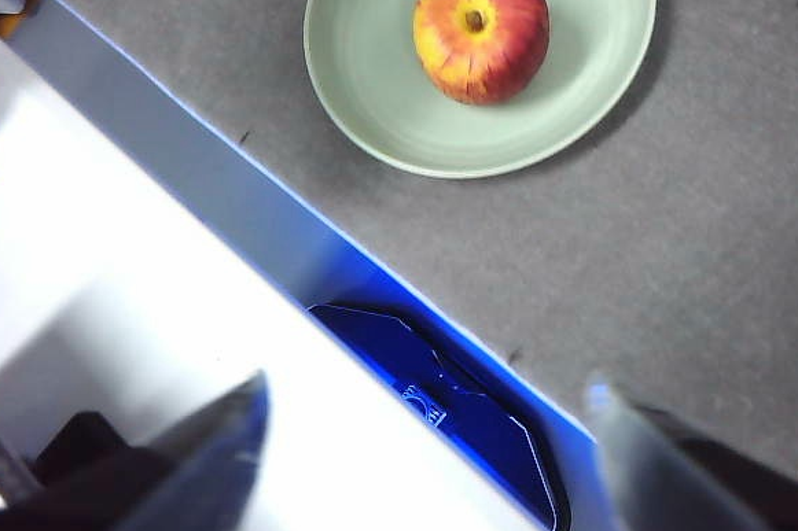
<question>Up or down in my own frame, to aim at the green plate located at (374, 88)?</question>
<answer>up</answer>
<question>how far is the green plate off the gripper centerline, left or right? Answer in centimeters. Leave out the unit. Positive means left.</question>
<answer>4</answer>
<question>Before grasping the apple, does the gripper need to go left? (yes/no)</question>
<answer>no</answer>
<question>Along the gripper's forward direction, how far do the fingertips have left to the green plate? Answer in centimeters. Leave out the unit.</question>
<answer>29</answer>
<question>In its own camera frame, must the tool tip rise or drop to point straight at the apple?</question>
<answer>up</answer>
<question>What's the approach-axis offset to the apple from the fingertips? Answer in centimeters. Leave out the unit.</question>
<answer>22</answer>
